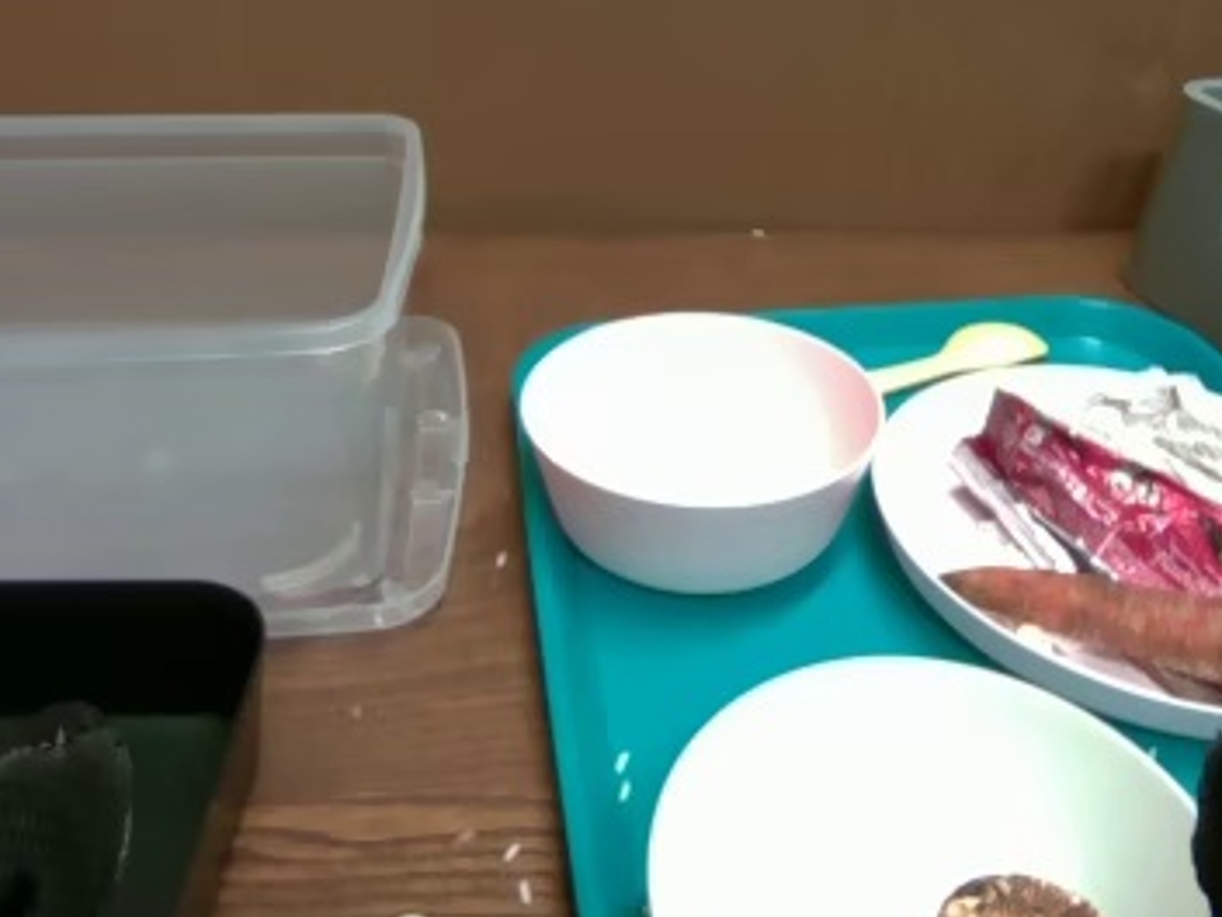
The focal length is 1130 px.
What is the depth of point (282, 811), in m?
0.290
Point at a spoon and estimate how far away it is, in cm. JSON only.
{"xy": [991, 345], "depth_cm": 48.4}
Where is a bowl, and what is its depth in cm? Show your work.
Pixel: (706, 415)
Opposite edges: (536, 453), (869, 453)
Size in the image = 869 - 536 = 333 px
True size ~ 10.9 cm
Depth = focal length * true size / size in the image = 1130 * 10.9 / 333 = 37.0 cm
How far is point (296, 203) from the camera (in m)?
0.453
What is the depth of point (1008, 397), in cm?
38.5
